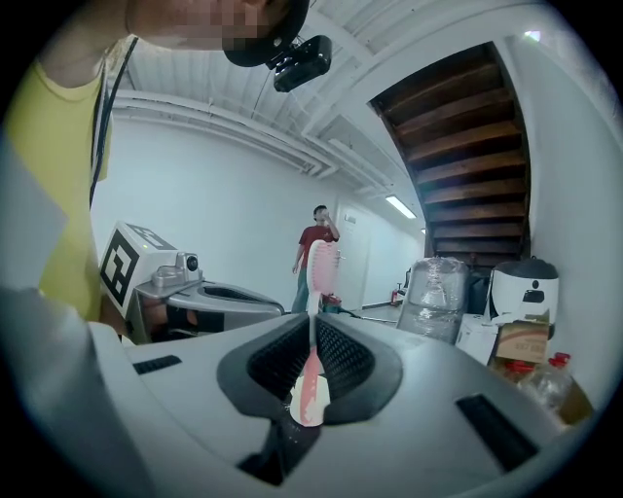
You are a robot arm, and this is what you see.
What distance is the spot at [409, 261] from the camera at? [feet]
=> Approximately 14.2 feet
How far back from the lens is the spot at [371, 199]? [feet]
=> Approximately 10.5 feet
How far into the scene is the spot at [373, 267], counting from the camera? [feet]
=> Approximately 10.6 feet
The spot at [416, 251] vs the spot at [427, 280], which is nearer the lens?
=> The spot at [427, 280]
